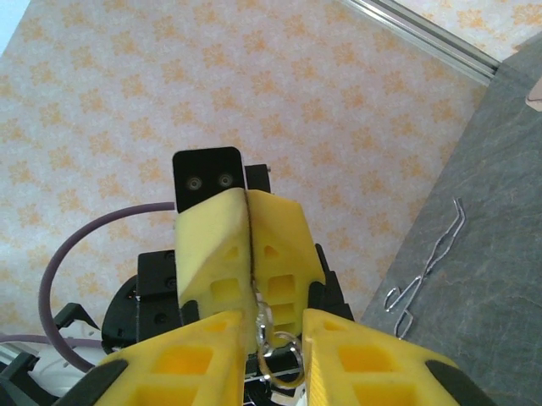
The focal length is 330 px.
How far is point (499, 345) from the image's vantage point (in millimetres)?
324

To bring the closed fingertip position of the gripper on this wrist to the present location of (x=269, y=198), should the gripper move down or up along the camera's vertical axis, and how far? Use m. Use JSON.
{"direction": "up", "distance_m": 0.036}

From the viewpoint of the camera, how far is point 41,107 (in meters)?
0.71

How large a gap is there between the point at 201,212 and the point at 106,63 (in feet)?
2.48

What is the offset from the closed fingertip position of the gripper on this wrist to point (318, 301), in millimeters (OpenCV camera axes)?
(15, 1, 25)

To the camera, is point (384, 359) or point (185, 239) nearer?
point (384, 359)

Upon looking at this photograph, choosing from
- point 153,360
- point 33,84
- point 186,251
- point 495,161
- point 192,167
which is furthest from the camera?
point 33,84

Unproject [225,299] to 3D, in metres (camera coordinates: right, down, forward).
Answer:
(-0.016, 0.033, 0.110)

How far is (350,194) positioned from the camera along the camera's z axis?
72.1 centimetres

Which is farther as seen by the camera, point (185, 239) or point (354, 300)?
point (354, 300)

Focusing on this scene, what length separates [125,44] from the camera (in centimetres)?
71.5

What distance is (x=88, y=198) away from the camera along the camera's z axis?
0.72 meters

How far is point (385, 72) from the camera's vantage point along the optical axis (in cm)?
71.9

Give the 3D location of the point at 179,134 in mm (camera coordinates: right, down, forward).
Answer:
(-205, -142, 717)

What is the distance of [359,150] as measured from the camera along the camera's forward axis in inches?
28.37

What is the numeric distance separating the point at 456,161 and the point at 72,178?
2.574 feet

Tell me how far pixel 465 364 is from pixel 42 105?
2.901 ft

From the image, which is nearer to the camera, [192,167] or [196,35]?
[192,167]

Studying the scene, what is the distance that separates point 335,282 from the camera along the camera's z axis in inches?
6.92

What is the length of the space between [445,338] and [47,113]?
85.0 centimetres

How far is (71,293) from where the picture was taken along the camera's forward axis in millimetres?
717

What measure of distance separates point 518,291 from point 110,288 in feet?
2.38

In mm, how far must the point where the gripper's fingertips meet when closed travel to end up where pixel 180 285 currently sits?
34

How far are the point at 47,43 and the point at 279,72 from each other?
0.51 m

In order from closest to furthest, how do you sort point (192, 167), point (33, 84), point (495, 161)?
point (192, 167) → point (495, 161) → point (33, 84)

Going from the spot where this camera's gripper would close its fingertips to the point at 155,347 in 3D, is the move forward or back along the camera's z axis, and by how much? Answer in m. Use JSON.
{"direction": "back", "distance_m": 0.024}

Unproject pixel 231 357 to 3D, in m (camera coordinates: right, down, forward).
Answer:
(-0.009, 0.032, 0.066)
